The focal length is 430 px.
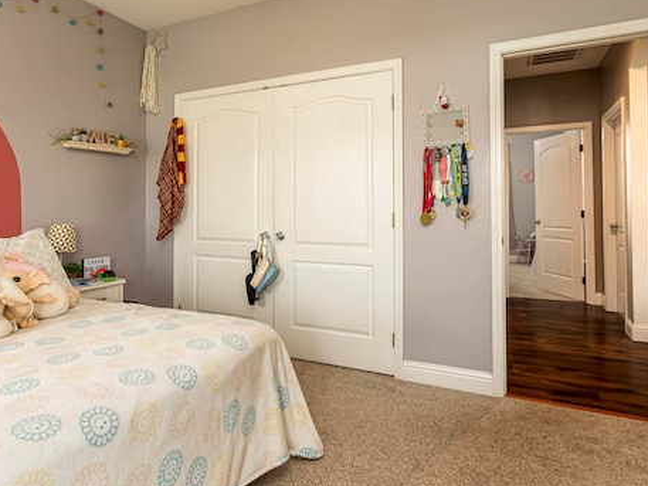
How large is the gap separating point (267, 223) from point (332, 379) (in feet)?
4.11

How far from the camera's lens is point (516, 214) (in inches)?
347

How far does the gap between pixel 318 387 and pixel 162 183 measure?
212cm

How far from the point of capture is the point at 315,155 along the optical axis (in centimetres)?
312

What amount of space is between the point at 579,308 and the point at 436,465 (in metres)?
4.04

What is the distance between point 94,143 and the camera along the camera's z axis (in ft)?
10.2

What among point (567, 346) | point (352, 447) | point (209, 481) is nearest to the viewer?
point (209, 481)

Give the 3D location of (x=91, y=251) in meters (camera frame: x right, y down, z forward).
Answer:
(-1.77, 0.07, 3.21)

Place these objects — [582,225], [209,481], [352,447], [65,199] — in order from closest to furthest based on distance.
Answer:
[209,481] → [352,447] → [65,199] → [582,225]

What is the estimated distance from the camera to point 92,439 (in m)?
0.96

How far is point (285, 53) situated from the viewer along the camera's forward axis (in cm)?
320

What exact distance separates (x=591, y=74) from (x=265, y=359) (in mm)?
5202

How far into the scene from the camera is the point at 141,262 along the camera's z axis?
3.67m

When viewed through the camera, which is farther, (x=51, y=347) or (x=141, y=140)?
(x=141, y=140)

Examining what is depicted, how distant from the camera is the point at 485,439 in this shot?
2030mm

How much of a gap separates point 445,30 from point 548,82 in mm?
3065

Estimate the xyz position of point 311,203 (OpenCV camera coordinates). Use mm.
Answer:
(-96, -286, 3138)

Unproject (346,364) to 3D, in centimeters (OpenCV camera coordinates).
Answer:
(16, 88, 305)

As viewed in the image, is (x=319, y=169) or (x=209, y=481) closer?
(x=209, y=481)

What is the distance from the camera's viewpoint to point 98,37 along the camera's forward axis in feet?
10.8

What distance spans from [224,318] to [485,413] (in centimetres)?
152

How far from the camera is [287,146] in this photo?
3.21 metres

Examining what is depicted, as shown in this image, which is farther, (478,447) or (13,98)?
(13,98)
